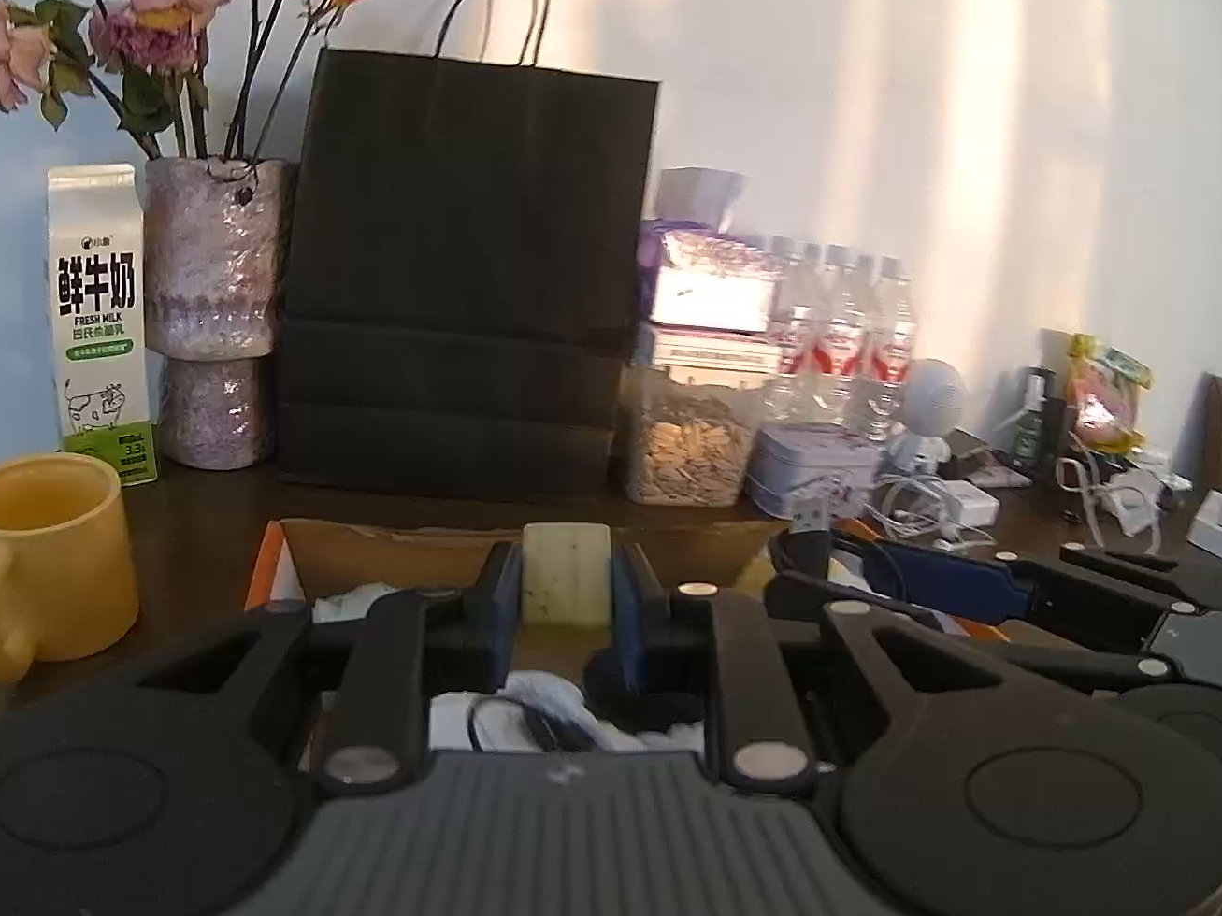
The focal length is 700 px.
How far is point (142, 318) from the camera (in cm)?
43.1
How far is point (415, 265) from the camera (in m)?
0.49
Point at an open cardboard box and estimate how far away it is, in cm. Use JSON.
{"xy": [387, 547], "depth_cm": 32.7}
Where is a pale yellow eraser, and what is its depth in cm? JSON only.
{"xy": [567, 579], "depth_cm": 13.7}
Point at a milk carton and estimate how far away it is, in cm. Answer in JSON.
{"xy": [102, 322], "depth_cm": 40.7}
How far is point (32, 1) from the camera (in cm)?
45.0
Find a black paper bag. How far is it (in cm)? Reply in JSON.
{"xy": [471, 290], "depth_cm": 49.8}
